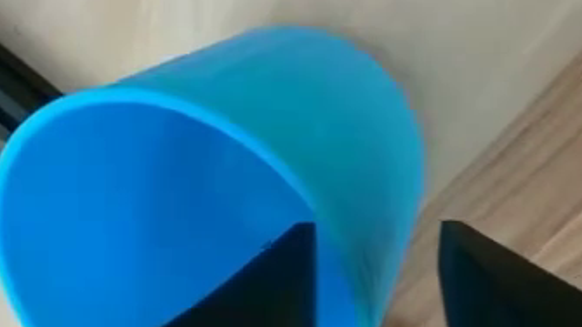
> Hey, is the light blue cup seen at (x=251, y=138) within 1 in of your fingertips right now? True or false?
false
